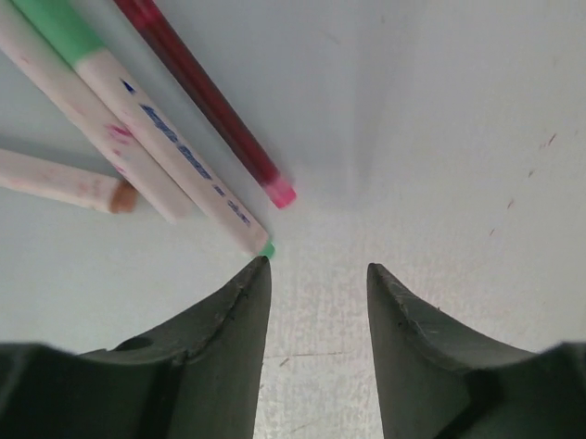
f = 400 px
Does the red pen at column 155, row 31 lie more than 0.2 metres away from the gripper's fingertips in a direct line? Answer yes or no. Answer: No
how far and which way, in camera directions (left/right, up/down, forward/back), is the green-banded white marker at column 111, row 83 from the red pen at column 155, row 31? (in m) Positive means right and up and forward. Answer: [-0.015, -0.015, 0.002]
